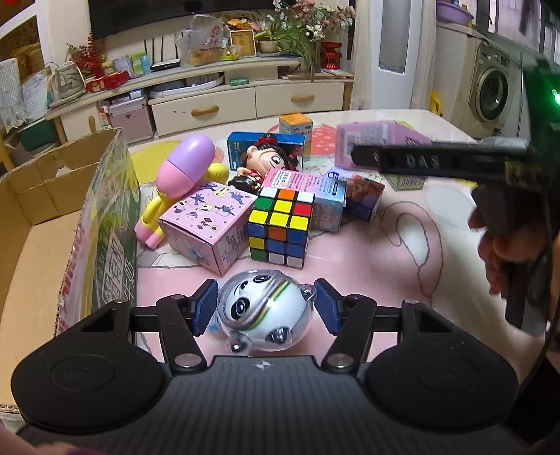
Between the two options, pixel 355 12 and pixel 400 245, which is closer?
pixel 400 245

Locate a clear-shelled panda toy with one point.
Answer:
(264,312)

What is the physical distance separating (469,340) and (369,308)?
39mm

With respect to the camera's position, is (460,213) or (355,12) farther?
(355,12)

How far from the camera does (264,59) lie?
3.524 feet

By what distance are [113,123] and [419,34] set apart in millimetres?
1589

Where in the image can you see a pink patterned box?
[209,228]

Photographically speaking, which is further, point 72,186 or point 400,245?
point 72,186

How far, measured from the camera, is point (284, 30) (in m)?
1.061

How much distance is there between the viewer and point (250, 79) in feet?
3.746

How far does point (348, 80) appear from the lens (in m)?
1.151

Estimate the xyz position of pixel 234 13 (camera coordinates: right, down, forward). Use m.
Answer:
(-0.177, -1.123, 1.050)

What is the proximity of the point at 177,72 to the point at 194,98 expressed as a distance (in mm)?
152

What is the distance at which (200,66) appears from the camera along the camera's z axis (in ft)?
3.449

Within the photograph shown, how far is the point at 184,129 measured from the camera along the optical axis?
1.181 meters

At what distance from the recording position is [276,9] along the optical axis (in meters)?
1.024

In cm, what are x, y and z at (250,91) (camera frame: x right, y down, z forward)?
(-8.2, -62.5, 112.7)

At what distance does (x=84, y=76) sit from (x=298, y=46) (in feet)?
3.880

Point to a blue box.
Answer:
[237,152]

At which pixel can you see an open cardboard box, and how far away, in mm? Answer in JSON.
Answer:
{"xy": [70, 195], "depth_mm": 274}

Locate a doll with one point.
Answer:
(269,161)

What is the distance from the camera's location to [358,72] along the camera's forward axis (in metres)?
1.094
